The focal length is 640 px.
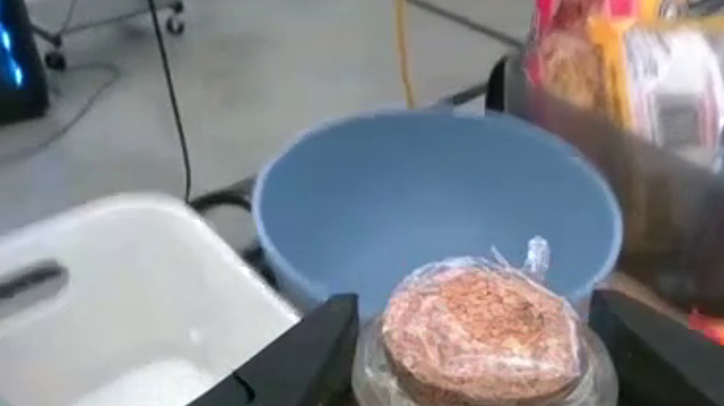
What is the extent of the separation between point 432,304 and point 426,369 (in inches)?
0.51

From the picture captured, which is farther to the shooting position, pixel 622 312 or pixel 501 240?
pixel 501 240

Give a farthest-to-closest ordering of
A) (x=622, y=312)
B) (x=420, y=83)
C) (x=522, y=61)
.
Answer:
(x=420, y=83) → (x=522, y=61) → (x=622, y=312)

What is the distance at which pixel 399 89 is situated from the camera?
2.376 metres

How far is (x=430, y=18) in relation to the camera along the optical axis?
9.656 feet

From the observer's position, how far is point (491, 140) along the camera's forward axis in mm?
308

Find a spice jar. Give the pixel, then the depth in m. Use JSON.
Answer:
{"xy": [479, 371], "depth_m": 0.085}

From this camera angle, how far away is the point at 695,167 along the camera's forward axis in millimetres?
266

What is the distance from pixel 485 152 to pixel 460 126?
1.8cm

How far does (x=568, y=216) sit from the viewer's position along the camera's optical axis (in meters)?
0.276

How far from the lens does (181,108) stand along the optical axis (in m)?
2.243

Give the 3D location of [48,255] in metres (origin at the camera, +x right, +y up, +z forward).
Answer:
(-0.107, -0.018, 0.226)

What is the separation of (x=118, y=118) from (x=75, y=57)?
0.556 m

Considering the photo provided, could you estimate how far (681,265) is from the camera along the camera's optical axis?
0.292m

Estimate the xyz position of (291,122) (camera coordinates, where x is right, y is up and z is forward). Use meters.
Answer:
(-0.234, 0.272, 2.179)

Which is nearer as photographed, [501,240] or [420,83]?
[501,240]

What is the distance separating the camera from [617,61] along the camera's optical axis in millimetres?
334

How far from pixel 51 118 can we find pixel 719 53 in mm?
2217
